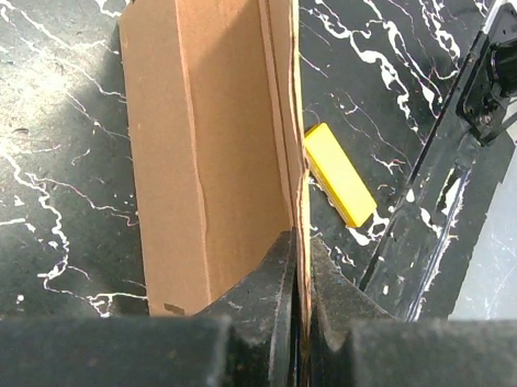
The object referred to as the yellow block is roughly 8.8 cm long.
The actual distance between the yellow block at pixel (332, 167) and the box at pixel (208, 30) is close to 17.9 cm.
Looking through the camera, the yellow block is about 34.6 cm away.
